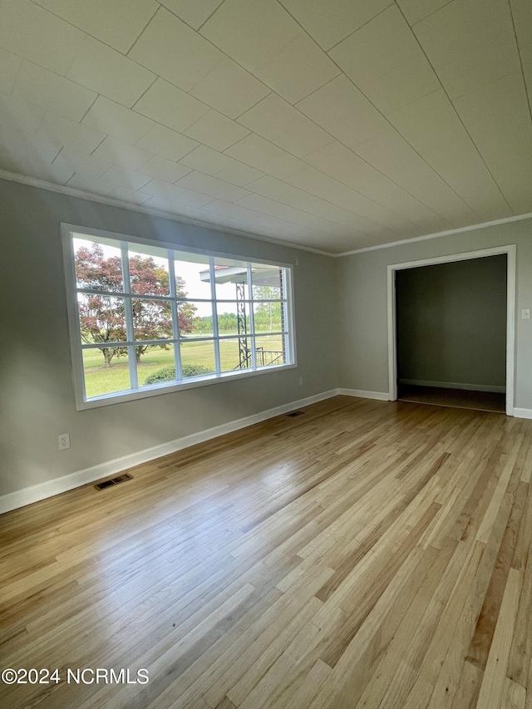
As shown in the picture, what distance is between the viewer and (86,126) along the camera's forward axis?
1.87 meters

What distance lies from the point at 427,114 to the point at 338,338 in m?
4.21

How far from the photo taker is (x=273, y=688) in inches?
44.8

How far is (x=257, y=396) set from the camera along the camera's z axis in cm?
443

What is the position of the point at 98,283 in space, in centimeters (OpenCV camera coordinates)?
(-165, -71, 309)

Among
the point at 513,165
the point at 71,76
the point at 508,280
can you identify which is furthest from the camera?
the point at 508,280

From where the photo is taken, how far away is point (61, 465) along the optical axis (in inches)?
107

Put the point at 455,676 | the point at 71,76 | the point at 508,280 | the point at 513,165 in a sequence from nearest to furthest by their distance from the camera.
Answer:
the point at 455,676 → the point at 71,76 → the point at 513,165 → the point at 508,280

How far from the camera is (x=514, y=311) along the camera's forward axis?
4098 millimetres

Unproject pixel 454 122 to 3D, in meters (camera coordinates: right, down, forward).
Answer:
(1.19, -1.47, 1.98)

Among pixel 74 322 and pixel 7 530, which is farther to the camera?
pixel 74 322

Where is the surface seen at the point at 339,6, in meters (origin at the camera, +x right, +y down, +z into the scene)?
(0.29, -1.36, 1.22)

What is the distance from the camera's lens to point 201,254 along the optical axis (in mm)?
3727

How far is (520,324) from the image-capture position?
407 centimetres

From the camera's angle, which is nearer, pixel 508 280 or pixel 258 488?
pixel 258 488

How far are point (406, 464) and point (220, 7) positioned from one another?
3260 mm

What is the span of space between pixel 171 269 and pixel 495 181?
3.33 metres

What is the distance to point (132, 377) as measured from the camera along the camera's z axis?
10.7ft

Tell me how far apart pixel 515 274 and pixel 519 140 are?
2.35 metres

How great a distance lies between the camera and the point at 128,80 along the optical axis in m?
1.53

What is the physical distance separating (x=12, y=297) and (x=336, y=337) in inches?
189

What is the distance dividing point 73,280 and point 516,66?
10.8ft

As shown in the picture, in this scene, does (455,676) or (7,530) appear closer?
(455,676)
